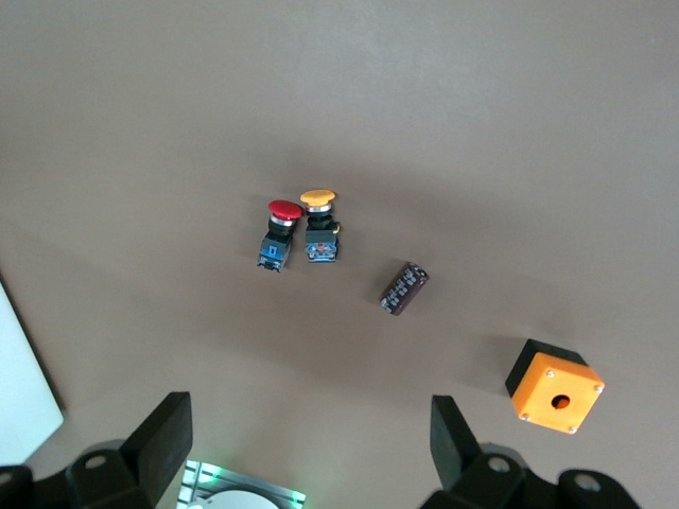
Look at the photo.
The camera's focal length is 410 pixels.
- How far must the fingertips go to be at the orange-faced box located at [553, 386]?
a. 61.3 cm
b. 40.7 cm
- b. 40.7 cm
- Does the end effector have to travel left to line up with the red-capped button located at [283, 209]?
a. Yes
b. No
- a. Yes
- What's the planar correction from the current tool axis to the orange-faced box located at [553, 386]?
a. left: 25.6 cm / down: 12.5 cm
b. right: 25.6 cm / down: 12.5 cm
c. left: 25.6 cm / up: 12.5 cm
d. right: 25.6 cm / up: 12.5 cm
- b. right: 25.6 cm / down: 12.5 cm
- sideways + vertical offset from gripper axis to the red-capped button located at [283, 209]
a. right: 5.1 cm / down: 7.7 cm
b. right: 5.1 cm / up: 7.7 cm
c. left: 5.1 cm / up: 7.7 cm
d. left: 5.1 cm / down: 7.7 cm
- c. left: 5.1 cm / up: 7.7 cm
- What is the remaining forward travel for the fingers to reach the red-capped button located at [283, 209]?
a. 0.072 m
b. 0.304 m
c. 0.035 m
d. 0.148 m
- b. 0.304 m
